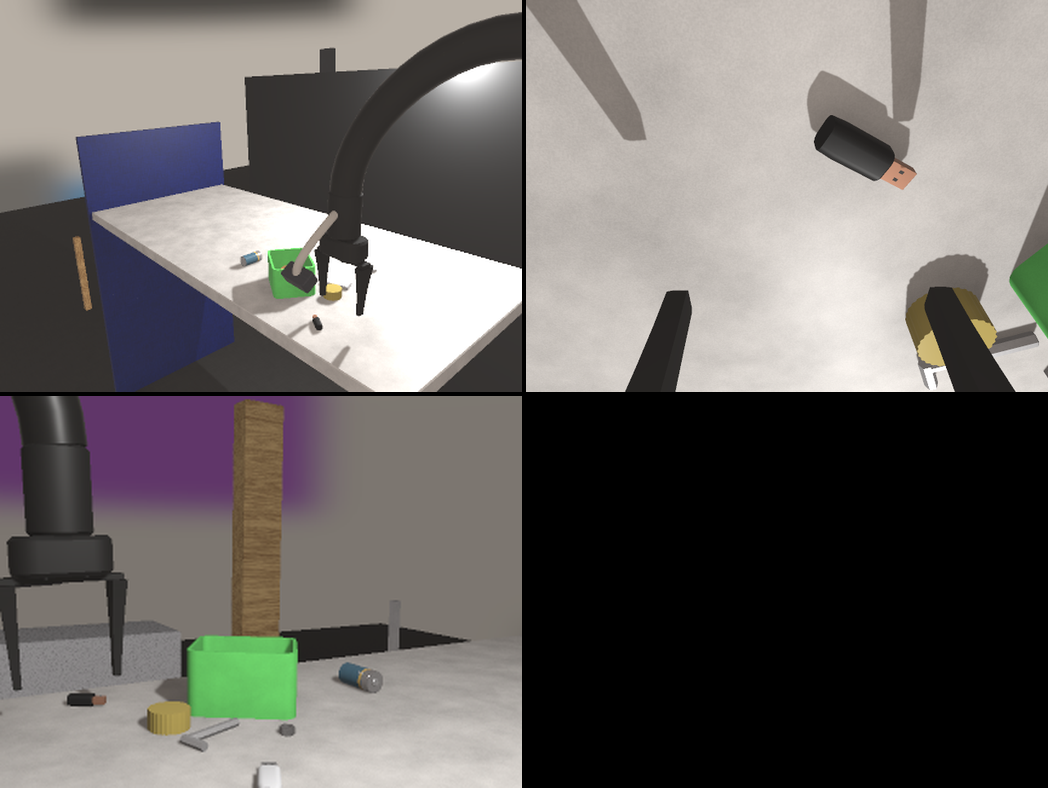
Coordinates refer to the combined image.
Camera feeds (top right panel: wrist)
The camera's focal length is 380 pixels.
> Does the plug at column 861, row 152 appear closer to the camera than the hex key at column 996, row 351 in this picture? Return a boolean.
True
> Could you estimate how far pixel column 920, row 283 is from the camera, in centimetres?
18.6 centimetres.
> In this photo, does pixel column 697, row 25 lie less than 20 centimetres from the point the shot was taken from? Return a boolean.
True
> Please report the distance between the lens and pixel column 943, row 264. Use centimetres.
18.0 centimetres.
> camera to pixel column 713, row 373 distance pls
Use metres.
0.220 metres.
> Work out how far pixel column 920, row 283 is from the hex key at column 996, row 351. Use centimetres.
7.3 centimetres.
